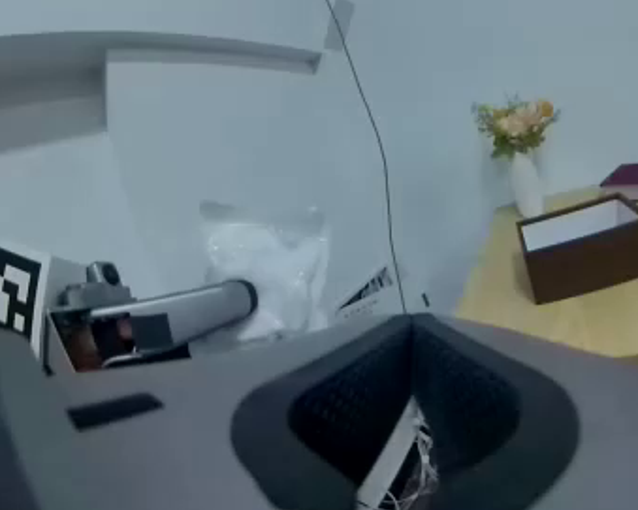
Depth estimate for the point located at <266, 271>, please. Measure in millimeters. Around 196 mm.
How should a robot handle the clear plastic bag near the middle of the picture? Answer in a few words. Pinch it gently, avoid tearing
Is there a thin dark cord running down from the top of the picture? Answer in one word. Yes
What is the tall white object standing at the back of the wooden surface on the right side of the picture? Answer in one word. Vase
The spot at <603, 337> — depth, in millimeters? Around 241 mm.
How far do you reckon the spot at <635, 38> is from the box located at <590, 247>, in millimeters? Around 635 mm.
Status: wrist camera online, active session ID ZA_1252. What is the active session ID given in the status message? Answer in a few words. ZA_1252
